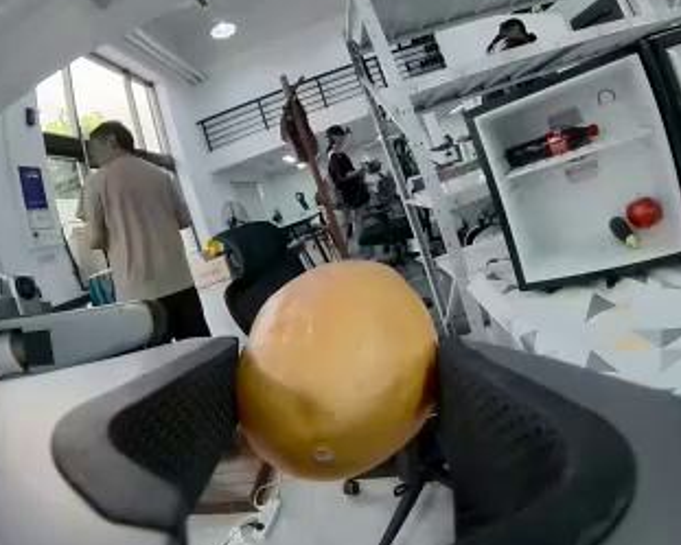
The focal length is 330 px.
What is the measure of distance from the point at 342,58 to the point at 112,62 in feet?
14.380

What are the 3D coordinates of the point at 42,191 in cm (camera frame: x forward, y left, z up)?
(265.3, 306.4, 63.1)

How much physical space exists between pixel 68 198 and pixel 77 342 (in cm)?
449.6

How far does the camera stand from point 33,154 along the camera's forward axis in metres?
2.535

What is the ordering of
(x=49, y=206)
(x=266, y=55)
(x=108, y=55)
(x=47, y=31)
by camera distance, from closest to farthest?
(x=47, y=31)
(x=49, y=206)
(x=108, y=55)
(x=266, y=55)

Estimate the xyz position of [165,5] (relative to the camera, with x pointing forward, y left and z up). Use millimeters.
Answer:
(1376, 1061, 1499)

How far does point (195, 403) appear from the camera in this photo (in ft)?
0.264

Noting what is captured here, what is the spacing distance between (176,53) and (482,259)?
6.505 m

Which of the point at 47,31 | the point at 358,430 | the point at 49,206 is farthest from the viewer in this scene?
the point at 49,206

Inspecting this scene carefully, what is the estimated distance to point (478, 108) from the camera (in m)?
0.650

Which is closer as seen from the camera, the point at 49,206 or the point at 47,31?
the point at 47,31

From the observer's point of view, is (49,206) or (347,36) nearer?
(347,36)

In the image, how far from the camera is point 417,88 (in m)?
0.969

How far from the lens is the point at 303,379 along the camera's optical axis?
9.1cm

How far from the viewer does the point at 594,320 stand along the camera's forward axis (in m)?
0.581

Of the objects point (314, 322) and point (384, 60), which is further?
point (384, 60)

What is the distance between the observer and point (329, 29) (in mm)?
5385

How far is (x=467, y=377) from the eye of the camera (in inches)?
3.42

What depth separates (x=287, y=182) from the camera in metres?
6.367

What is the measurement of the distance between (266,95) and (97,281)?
5117 millimetres

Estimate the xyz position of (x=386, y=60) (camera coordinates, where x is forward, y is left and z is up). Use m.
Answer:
(0.948, -0.161, 0.702)

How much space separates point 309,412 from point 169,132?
7.050 metres

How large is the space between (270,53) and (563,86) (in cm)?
679.4
